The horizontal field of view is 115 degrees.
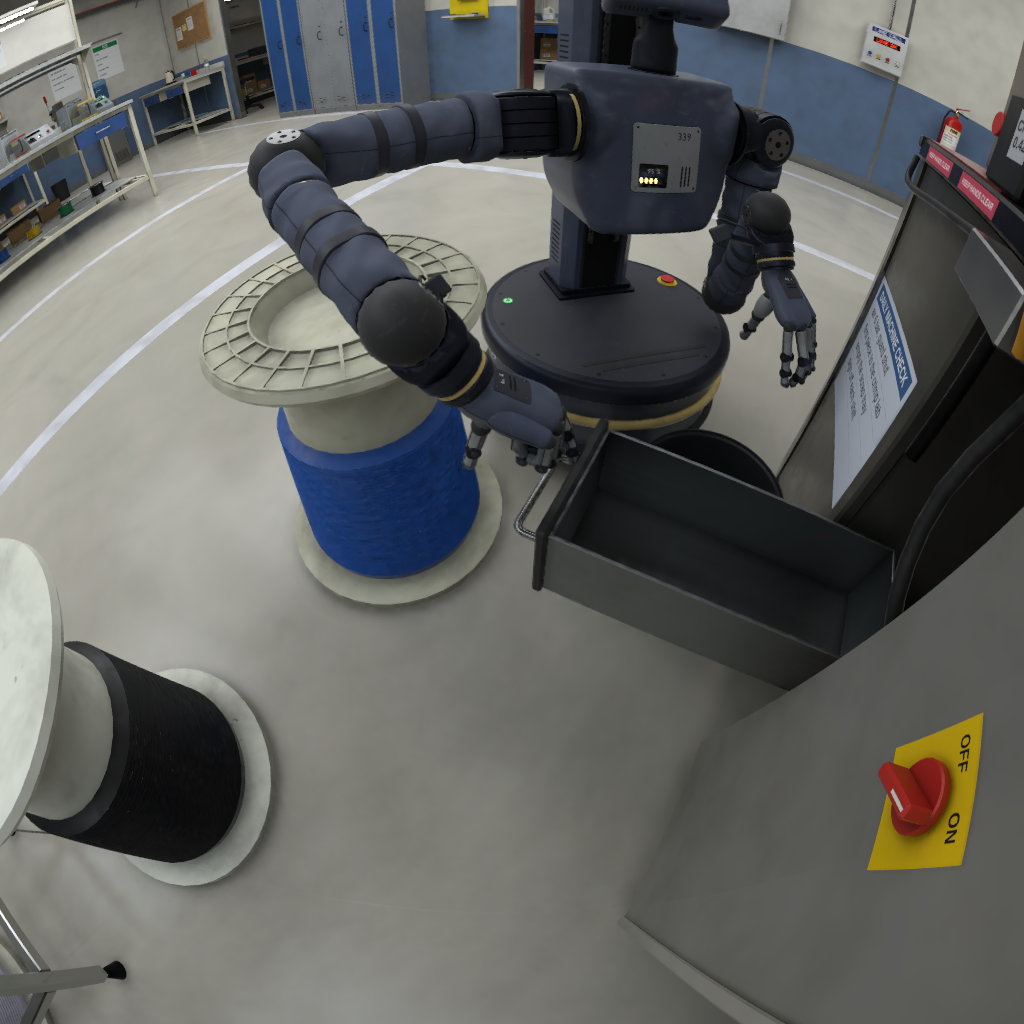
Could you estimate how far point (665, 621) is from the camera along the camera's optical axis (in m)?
0.51

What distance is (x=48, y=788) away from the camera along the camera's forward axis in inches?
12.92

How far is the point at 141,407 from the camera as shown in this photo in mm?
1236

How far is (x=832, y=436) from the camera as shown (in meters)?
0.64

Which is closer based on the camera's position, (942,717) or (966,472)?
(942,717)

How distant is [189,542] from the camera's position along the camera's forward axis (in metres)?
0.97

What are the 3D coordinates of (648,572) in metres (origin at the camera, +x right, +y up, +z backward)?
(0.163, -0.072, -0.591)

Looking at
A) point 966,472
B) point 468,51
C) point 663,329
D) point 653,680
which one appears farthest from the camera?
point 468,51

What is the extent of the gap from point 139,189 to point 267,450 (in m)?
4.31

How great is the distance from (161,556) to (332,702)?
1.797 ft

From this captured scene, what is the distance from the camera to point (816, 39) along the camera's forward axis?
82.07 inches

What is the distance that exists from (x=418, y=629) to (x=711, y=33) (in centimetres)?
450.0

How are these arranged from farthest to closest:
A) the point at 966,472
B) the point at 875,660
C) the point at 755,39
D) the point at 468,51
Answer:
the point at 468,51 > the point at 755,39 > the point at 875,660 > the point at 966,472

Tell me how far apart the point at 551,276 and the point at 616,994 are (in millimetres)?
1344

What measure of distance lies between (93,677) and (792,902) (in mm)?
737

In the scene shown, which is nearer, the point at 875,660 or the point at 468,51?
the point at 875,660

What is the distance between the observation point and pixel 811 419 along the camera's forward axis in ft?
2.63

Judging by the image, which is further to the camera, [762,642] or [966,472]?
[762,642]

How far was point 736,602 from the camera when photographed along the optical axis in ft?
1.85

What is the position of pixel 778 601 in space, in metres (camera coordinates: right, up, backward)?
(0.329, -0.110, -0.564)

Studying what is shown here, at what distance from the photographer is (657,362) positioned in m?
0.89

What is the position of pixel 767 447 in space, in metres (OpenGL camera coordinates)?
(0.618, 0.156, -1.121)

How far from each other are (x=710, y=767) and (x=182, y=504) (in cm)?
118.2
